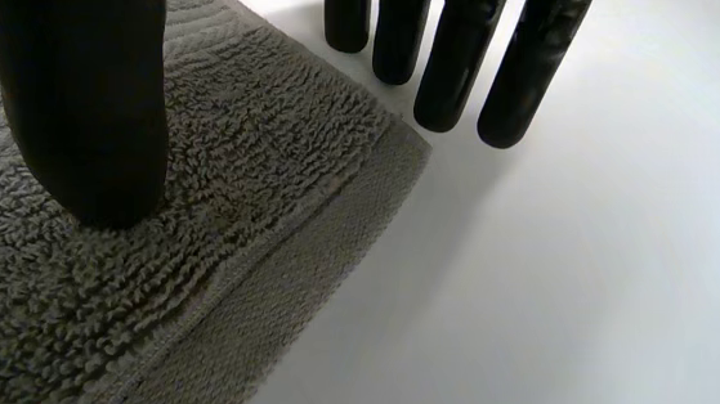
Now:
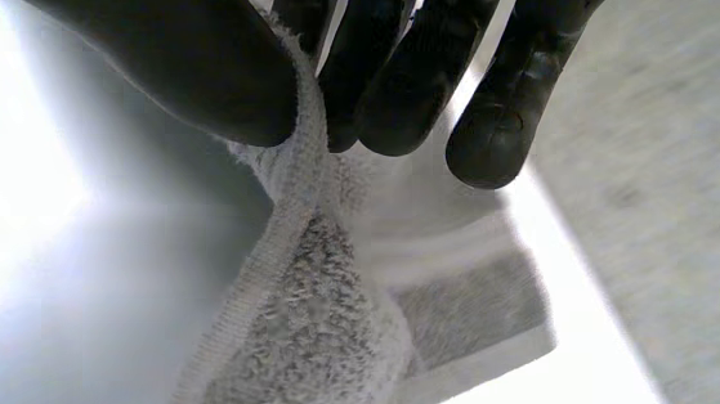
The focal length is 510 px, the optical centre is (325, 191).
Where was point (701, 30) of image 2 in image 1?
out of view
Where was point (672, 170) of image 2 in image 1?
out of view
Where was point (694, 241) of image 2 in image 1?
out of view
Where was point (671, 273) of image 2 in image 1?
out of view
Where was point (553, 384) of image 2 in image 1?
out of view
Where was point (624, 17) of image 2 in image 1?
out of view
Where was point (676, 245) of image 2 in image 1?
out of view
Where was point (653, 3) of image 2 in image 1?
out of view
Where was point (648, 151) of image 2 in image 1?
out of view
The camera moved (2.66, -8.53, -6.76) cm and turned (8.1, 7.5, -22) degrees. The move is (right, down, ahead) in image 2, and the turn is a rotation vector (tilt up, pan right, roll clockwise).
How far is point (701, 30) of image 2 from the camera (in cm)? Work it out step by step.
Match in image 1: out of view, so can't triangulate
Depth by eye ≈ 49.1 cm
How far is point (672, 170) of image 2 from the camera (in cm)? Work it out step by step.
Match in image 1: out of view, so can't triangulate
Depth by eye ≈ 51.4 cm
